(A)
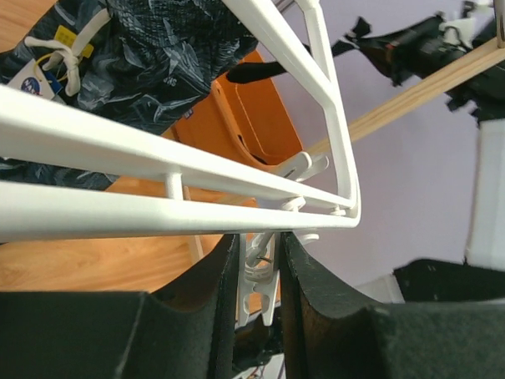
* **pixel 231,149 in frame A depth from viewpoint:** 60.6 centimetres.
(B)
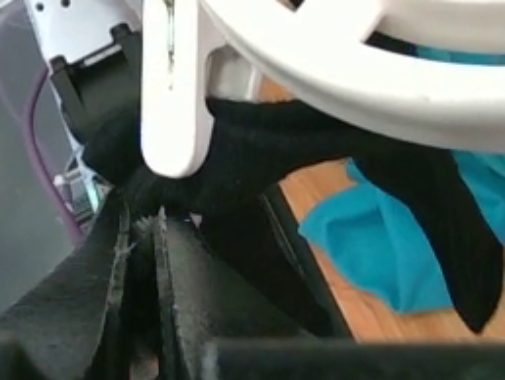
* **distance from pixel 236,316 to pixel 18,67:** 67.1 centimetres.
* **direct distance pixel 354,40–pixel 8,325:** 5.4 centimetres.
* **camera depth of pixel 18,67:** 70.7 centimetres.
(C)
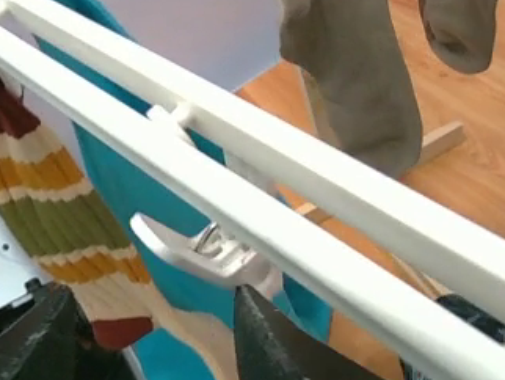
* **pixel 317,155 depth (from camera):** 11.4 centimetres.
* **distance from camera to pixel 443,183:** 62.8 centimetres.
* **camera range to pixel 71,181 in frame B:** 62.8 centimetres.
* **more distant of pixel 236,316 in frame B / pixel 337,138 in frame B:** Pixel 337,138 in frame B.
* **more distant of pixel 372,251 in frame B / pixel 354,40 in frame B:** Pixel 372,251 in frame B.
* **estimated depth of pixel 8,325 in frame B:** 8.2 centimetres.
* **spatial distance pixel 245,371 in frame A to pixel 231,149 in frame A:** 39.5 centimetres.
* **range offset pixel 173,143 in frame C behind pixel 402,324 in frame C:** 3.2 centimetres.
